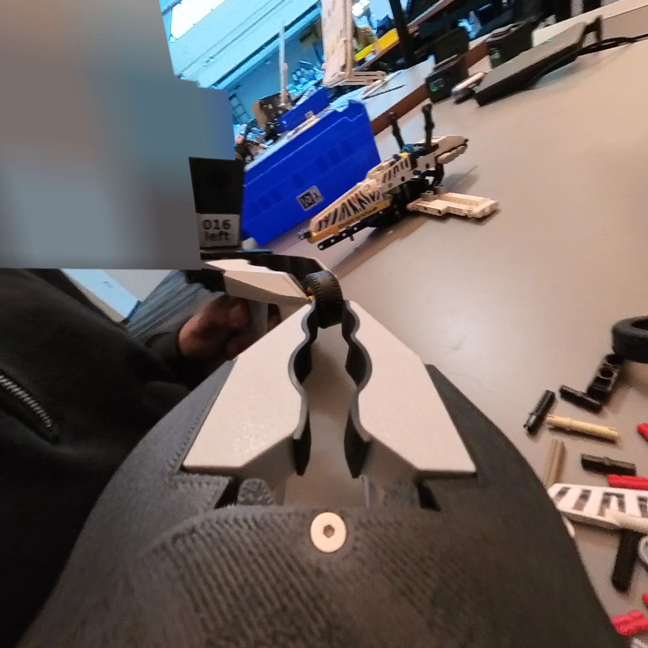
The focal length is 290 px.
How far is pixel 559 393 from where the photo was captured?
14.0 centimetres

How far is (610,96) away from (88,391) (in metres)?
0.551

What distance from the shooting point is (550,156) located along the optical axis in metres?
0.285

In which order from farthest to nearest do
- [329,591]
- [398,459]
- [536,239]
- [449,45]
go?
1. [449,45]
2. [536,239]
3. [398,459]
4. [329,591]

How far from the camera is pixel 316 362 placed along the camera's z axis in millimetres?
257

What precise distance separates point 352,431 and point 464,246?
240 millimetres

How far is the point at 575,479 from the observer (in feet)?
0.386

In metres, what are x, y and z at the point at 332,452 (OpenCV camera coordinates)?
(0.006, 0.084, 0.188)

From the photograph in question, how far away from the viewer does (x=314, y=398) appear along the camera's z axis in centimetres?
22.9

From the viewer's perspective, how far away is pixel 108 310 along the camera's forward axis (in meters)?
3.691

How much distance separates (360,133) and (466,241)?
12.12 inches

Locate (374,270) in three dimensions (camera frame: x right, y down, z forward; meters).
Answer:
(0.055, -0.056, 0.309)

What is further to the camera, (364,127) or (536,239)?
(364,127)

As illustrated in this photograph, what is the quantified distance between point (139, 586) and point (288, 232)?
1.817 feet

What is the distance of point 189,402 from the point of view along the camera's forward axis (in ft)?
0.262

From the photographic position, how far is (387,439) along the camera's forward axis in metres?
0.069

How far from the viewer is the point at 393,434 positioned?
7.0 centimetres

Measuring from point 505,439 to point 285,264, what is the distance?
181 millimetres

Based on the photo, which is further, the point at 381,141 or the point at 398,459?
the point at 381,141

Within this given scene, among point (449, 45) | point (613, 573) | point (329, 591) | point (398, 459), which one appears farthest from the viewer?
point (449, 45)

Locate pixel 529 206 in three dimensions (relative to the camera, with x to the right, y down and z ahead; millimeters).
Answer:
(179, -101, 251)

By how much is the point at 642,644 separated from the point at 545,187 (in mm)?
297

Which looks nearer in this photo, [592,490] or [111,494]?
[111,494]
